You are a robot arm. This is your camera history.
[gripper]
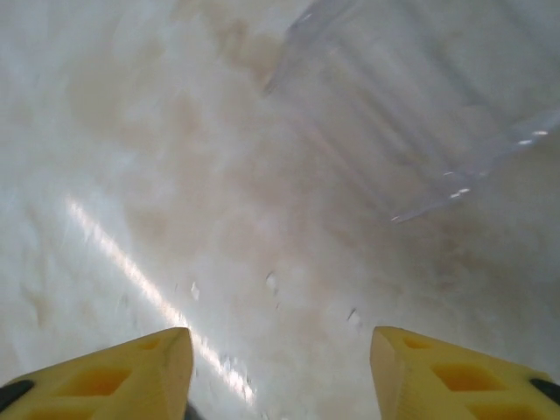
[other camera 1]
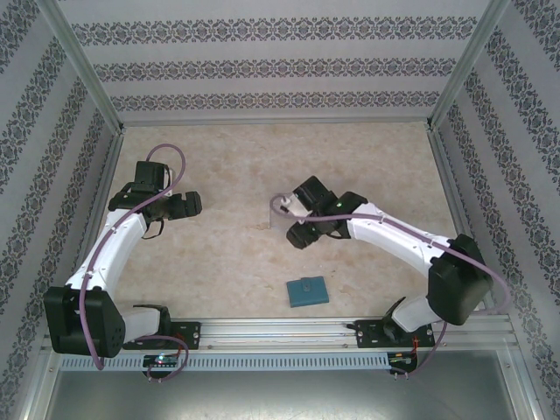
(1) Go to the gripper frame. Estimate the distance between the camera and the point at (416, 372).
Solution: Close to 66mm.
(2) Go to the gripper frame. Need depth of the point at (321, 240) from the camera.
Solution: It's roughly 195mm from the lens.
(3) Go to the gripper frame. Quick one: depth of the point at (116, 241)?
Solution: 198mm, roughly.
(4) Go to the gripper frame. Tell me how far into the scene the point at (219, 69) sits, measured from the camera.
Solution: Maybe 194mm.
